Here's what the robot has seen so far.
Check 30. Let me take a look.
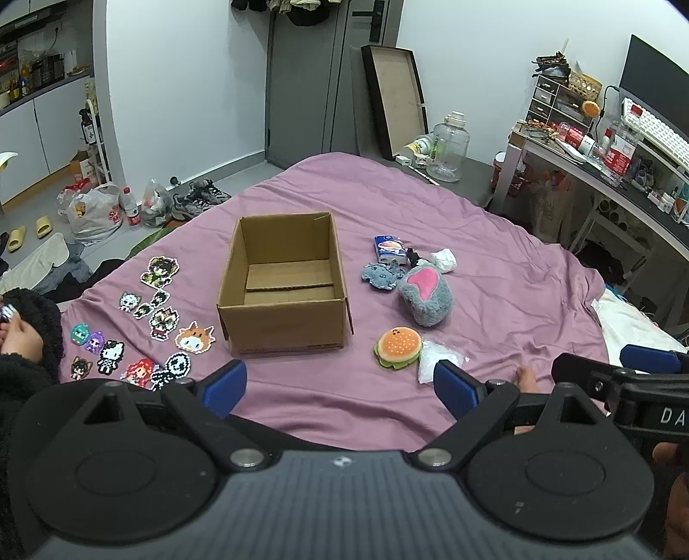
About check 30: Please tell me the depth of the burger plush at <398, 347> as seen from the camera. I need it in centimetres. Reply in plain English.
The distance from the camera to the burger plush at <398, 347> is 39.7 cm.
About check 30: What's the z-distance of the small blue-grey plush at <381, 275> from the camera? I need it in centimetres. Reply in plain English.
The estimated depth of the small blue-grey plush at <381, 275> from the camera is 50.7 cm.
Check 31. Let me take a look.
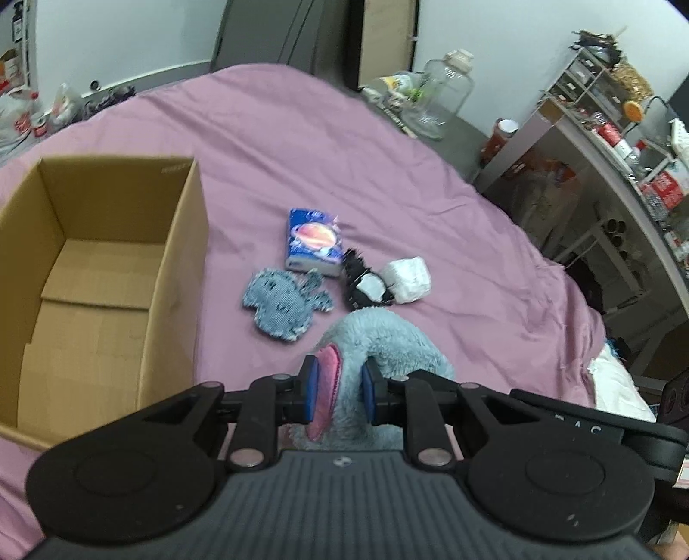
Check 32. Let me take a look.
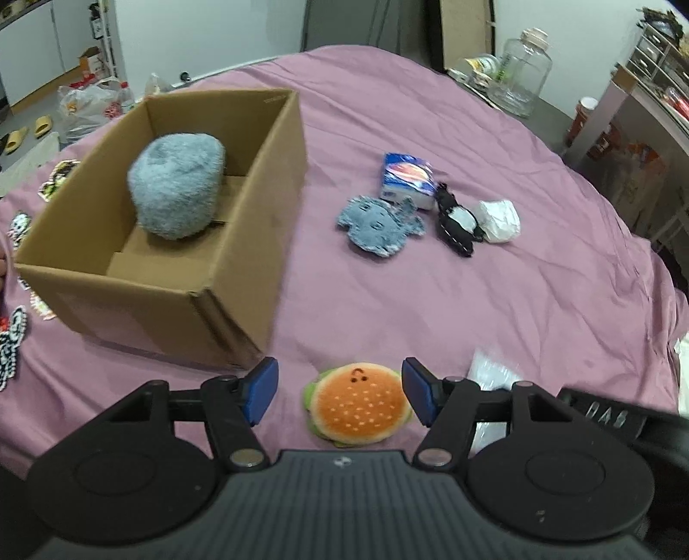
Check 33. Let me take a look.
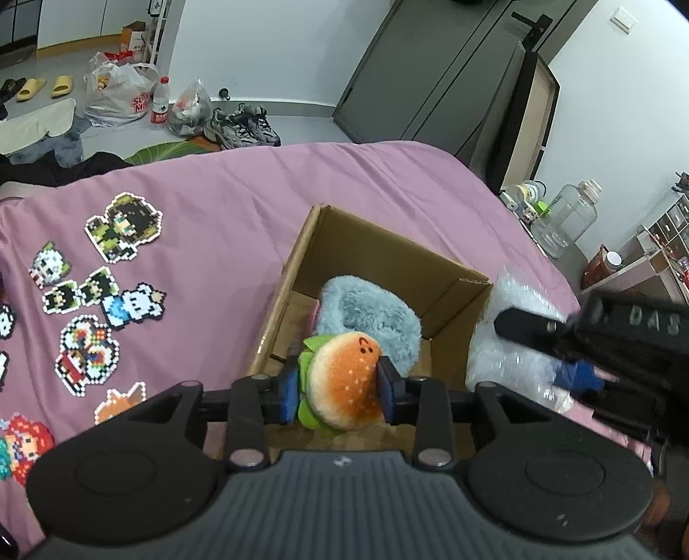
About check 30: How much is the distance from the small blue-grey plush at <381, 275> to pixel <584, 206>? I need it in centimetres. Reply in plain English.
The straight-line distance between the small blue-grey plush at <381, 275> and pixel <584, 206> is 86.0 cm.
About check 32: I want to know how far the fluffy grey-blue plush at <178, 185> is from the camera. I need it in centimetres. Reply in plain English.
The distance between the lens and the fluffy grey-blue plush at <178, 185> is 19.6 cm.
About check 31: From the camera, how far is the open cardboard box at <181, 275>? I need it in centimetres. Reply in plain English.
Along the camera's viewing axis, the open cardboard box at <181, 275> is 17.4 cm out.
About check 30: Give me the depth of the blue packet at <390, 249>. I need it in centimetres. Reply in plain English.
The depth of the blue packet at <390, 249> is 55.1 cm.
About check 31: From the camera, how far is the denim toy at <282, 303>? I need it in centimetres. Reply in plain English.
The depth of the denim toy at <282, 303> is 24.3 cm.
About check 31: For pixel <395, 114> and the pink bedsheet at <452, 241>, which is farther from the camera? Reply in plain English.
For pixel <395, 114> versus the pink bedsheet at <452, 241>, the deeper object is pixel <395, 114>.
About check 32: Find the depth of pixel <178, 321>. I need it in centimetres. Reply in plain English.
The depth of pixel <178, 321> is 13.1 cm.
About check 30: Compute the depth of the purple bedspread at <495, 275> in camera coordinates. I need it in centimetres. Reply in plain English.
The depth of the purple bedspread at <495, 275> is 55.8 cm.
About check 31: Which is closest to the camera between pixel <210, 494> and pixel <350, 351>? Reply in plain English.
Of pixel <210, 494> and pixel <350, 351>, the camera is closer to pixel <210, 494>.
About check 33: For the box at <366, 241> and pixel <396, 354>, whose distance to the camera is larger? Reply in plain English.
When the box at <366, 241> and pixel <396, 354> are compared by camera distance, the farther is the box at <366, 241>.
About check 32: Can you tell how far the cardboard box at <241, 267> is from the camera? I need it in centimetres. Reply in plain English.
The range from the camera to the cardboard box at <241, 267> is 14.6 cm.
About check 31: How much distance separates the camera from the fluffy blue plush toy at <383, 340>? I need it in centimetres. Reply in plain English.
Along the camera's viewing axis, the fluffy blue plush toy at <383, 340> is 14.4 cm out.
